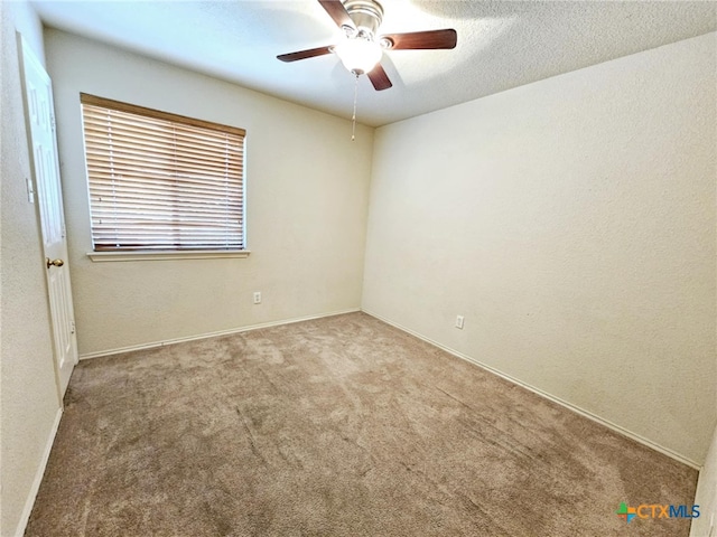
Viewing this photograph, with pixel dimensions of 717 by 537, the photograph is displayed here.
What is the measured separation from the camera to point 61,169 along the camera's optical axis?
2.11 meters

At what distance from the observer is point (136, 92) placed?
7.51 ft

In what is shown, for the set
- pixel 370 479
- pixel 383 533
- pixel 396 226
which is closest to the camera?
pixel 383 533

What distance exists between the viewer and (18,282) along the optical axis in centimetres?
127

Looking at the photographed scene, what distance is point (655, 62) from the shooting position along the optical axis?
174 centimetres

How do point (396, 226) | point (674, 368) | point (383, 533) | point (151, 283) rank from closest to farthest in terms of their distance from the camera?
1. point (383, 533)
2. point (674, 368)
3. point (151, 283)
4. point (396, 226)

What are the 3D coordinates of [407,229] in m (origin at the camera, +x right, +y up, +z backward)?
(0.55, 0.44, -3.38)

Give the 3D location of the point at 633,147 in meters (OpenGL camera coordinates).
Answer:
(1.70, 0.75, -1.85)

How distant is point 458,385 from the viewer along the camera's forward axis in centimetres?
240

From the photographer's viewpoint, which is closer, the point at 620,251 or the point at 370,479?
the point at 370,479

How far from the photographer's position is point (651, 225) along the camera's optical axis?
1808mm

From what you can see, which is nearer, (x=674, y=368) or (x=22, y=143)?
(x=22, y=143)

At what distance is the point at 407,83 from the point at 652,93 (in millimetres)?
1557

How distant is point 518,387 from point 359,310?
2158 mm

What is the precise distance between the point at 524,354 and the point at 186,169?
3266 mm

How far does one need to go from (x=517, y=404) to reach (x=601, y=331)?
0.77 meters

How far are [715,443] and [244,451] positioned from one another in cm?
240

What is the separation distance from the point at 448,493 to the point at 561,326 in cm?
148

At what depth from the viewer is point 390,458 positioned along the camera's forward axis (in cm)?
163

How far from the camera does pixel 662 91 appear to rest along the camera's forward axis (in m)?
1.73

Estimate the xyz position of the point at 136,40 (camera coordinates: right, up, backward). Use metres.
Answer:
(-1.53, 1.57, -2.05)

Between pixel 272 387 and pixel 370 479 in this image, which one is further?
pixel 272 387

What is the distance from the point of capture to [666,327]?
179 centimetres
